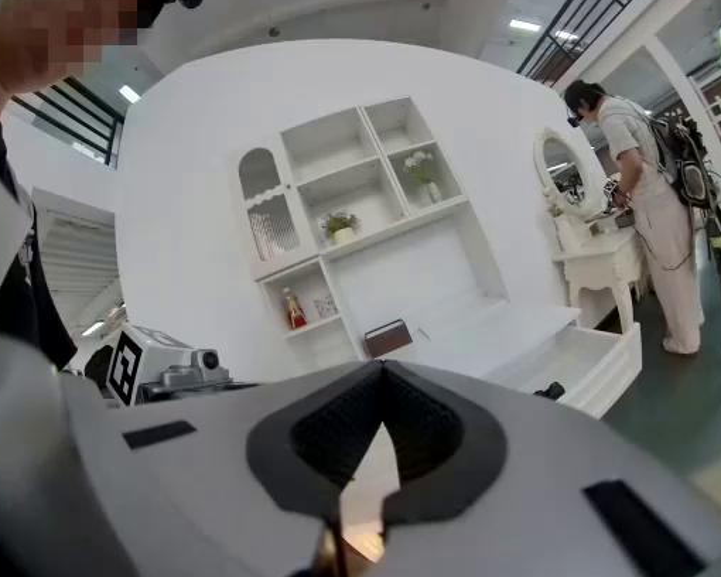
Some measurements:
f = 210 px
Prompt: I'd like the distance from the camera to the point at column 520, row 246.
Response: About 1.041 m from the camera.

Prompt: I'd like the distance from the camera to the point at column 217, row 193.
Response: About 1.093 m from the camera.

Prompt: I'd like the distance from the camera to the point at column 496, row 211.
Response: About 1.038 m from the camera.

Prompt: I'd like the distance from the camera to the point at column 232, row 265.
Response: About 1.104 m from the camera.

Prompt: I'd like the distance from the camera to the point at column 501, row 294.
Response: About 0.882 m from the camera.

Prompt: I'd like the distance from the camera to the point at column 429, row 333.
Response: About 0.946 m from the camera.

